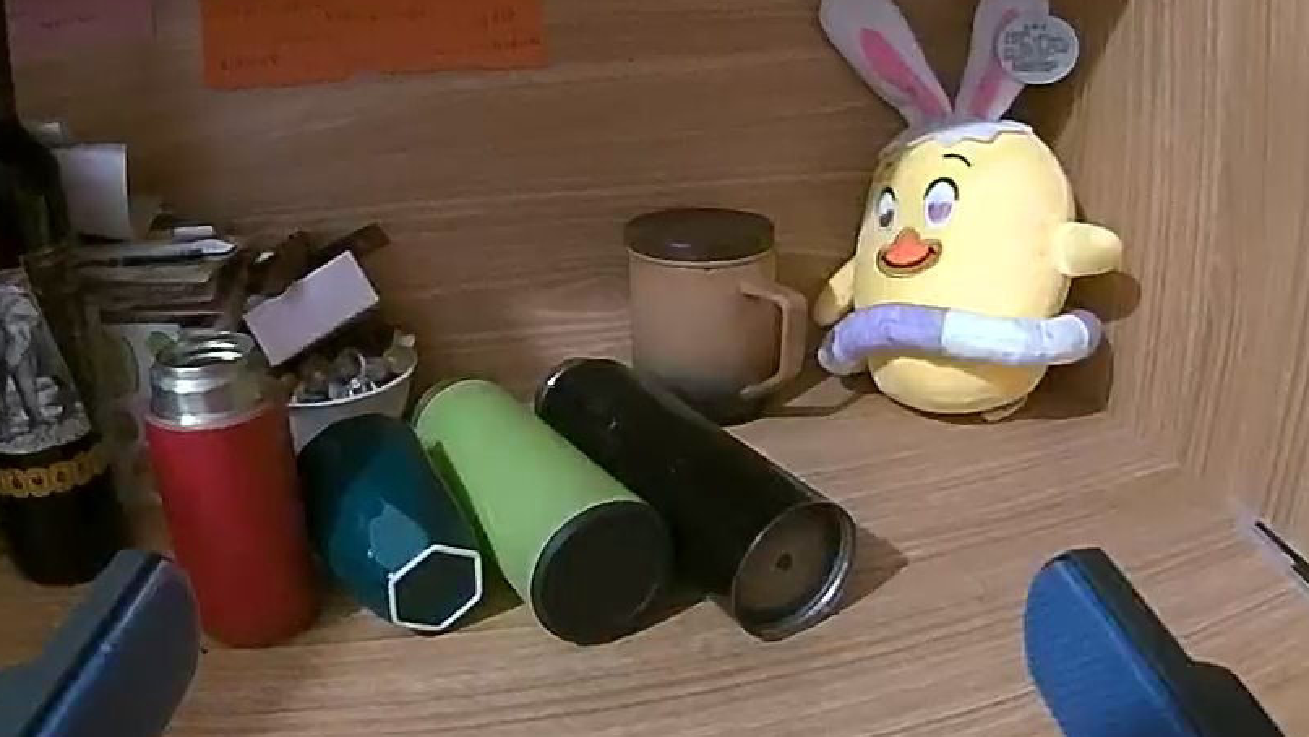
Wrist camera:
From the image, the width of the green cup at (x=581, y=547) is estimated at 57 millimetres.
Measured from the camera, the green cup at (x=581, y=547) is 383 millimetres away.
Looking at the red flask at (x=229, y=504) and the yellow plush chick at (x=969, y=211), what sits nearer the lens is the red flask.
